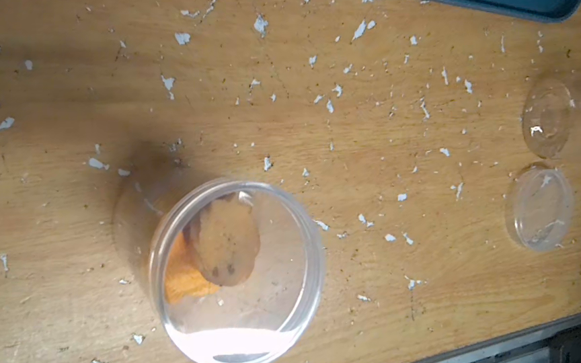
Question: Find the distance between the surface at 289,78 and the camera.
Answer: Estimated at 30 cm.

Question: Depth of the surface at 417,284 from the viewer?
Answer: The camera is 37 cm from the surface at 417,284.

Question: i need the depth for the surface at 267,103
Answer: Close to 29 cm.

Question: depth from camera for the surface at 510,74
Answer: Roughly 39 cm from the viewpoint.

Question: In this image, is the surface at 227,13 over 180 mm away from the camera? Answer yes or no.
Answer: Yes.

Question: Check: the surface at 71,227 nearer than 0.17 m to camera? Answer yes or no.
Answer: No.

